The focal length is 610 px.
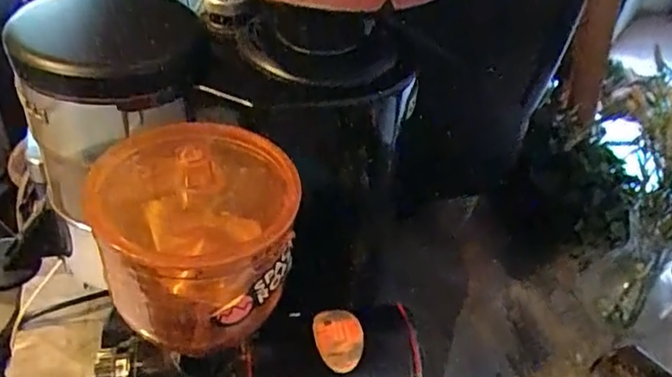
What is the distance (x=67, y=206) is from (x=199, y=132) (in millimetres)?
149

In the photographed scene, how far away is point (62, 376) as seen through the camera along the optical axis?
1.914 ft

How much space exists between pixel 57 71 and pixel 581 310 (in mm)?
634

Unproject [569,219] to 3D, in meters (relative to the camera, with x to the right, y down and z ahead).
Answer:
(0.285, 0.038, 0.751)

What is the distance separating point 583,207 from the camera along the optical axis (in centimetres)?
74.3

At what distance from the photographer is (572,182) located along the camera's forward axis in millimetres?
747

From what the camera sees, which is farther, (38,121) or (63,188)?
(63,188)

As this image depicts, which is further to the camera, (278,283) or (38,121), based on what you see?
(38,121)

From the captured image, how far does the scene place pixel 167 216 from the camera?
37.0 centimetres

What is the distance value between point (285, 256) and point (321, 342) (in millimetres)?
116

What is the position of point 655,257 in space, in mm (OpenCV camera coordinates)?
(331, 71, 637)

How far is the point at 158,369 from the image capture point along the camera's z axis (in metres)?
0.391

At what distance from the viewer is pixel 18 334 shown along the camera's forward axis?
0.616 metres

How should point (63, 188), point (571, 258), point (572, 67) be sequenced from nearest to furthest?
point (63, 188)
point (571, 258)
point (572, 67)

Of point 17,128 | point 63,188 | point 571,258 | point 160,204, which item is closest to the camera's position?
point 160,204

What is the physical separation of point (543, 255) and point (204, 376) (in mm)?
514

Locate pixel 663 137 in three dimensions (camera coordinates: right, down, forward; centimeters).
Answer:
(33.0, -5.1, 61.9)

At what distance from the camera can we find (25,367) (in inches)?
23.56

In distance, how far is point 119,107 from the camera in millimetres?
377

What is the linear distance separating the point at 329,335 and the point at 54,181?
0.695 ft

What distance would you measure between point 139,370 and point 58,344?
0.272m

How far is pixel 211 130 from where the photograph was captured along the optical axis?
0.341 meters
